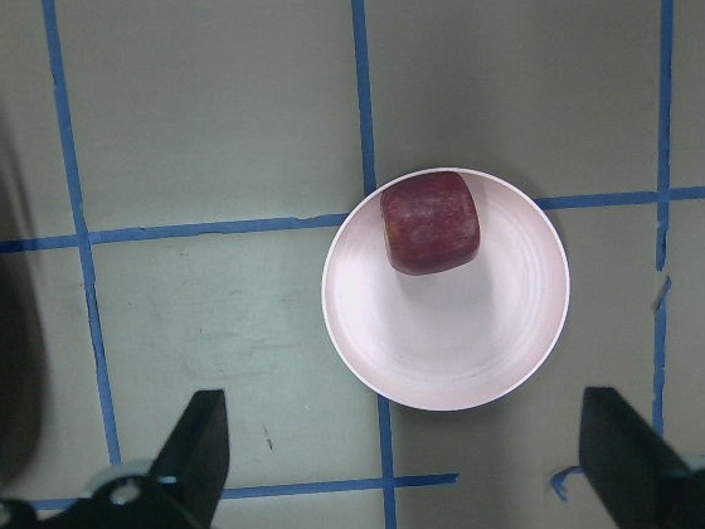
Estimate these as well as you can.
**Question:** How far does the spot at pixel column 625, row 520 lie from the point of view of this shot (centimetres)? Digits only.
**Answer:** 12.0

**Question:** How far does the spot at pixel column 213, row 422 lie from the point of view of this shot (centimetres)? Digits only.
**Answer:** 13.1

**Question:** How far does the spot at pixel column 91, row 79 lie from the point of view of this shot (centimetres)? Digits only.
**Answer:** 46.4

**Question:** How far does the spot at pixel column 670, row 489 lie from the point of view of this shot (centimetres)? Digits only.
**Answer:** 10.5

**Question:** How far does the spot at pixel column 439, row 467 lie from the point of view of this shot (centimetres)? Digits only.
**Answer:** 52.2

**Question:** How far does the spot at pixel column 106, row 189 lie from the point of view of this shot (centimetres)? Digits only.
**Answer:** 47.9

